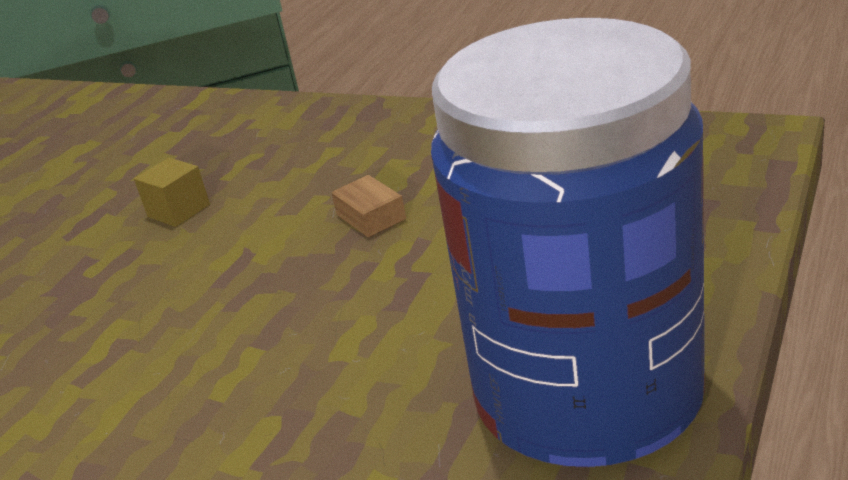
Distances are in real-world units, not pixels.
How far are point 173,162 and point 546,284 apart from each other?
268mm

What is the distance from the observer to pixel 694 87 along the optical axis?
8.060 ft

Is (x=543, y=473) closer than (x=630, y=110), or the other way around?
(x=630, y=110)

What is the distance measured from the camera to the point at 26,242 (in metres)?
0.479

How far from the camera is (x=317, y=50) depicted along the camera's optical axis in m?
3.065

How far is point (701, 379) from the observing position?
0.999ft

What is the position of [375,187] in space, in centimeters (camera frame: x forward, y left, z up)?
(44.2, 2.2, 2.3)

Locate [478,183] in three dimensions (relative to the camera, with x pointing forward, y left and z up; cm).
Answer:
(25.7, -1.4, 1.5)

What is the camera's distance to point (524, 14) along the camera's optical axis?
9.986ft

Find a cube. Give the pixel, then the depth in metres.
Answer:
(172, 191), 0.461 metres

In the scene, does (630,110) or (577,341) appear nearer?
(630,110)

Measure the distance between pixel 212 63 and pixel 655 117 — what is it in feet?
5.244

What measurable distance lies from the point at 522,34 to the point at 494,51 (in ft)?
0.042

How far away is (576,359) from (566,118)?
0.234 ft

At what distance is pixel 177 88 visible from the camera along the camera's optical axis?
0.613 m

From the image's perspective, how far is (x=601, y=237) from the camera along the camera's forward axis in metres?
0.252

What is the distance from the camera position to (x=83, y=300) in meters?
0.428

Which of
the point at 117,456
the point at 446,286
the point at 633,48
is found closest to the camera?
the point at 633,48
